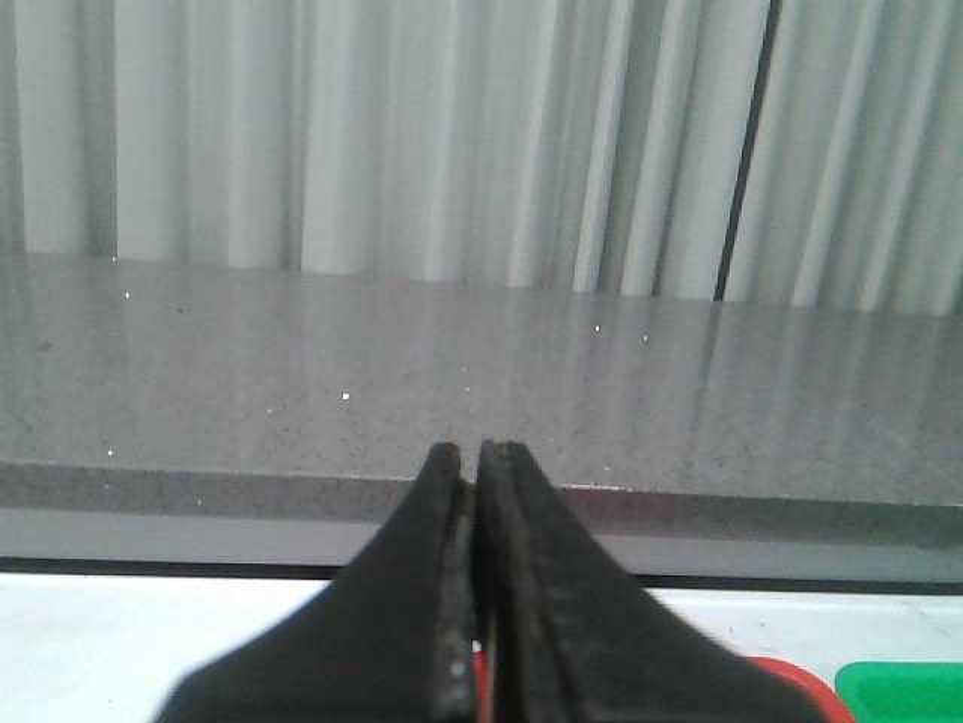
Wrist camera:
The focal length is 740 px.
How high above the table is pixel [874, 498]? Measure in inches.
3.7 inches.

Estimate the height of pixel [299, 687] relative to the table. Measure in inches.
13.6 inches.

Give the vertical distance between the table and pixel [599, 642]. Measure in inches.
13.6 inches.

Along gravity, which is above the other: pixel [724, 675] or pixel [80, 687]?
Pixel [724, 675].

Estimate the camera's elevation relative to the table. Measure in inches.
15.4 inches.

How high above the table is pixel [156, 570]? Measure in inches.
0.0 inches.

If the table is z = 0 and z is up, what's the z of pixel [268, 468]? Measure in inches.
3.8 inches.

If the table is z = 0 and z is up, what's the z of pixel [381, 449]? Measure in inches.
3.7 inches.

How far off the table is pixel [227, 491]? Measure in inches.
3.1 inches.

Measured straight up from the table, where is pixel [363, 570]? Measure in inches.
13.4 inches.

